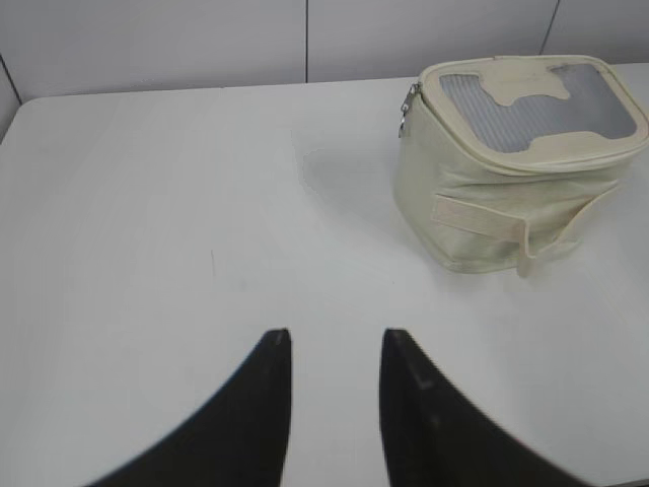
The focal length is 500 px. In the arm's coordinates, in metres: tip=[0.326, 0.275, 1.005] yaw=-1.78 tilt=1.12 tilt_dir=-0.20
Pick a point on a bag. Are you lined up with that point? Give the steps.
Bag: pixel (507, 194)
Where the gripper would land, going straight down: below the image
Error right in the image ~ 0.144 m
Error up in the image ~ 0.243 m
Image right, in the arm's axes = (cos(yaw), sin(yaw)) = (cos(-1.78), sin(-1.78)) = (-0.208, -0.978)
Image up, in the arm's axes = (-sin(yaw), cos(yaw)) = (0.978, -0.208)
Move = error right * image right + error up * image up = 0.144 * (-0.208, -0.978) + 0.243 * (0.978, -0.208) = (0.208, -0.191) m
New position = tip + move = (0.326, 0.275) + (0.208, -0.191) = (0.534, 0.084) m
Distance to move = sqrt(0.208**2 + (-0.191)**2) = 0.282 m
Lined up (within 0.02 m)? 0.282 >= 0.02, so no
